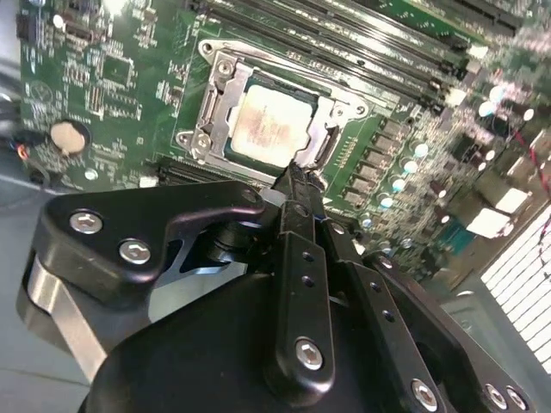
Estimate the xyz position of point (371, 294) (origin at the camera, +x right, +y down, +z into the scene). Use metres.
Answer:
(0.025, 0.023, 0.089)

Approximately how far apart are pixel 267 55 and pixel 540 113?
164mm

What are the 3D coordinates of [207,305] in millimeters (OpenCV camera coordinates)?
(-14, 21, 71)

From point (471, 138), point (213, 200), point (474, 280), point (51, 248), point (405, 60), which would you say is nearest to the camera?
point (51, 248)

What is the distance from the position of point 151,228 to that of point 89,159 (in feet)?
0.57

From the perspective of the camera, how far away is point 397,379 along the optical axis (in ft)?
0.21

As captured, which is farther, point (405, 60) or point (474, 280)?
point (474, 280)

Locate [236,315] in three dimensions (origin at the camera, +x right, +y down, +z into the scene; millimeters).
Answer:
(-8, 23, 71)

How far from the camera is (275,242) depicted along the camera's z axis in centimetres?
10.1

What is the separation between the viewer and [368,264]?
11.5 cm

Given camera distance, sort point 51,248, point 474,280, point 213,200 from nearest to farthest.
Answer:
point 51,248, point 213,200, point 474,280

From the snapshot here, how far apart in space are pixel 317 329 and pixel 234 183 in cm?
5.9

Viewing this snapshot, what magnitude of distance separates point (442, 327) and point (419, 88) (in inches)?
5.73

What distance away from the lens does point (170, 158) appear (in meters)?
0.22

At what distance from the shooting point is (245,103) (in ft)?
0.63

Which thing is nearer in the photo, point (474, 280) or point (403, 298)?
point (403, 298)

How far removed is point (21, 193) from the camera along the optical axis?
0.703 ft

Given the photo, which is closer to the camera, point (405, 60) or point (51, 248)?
point (51, 248)

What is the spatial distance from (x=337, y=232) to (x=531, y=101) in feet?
0.55

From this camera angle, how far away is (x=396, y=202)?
237mm

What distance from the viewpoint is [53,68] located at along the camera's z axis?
19.0 cm

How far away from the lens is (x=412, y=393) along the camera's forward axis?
0.209ft

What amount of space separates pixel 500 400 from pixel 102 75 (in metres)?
0.22
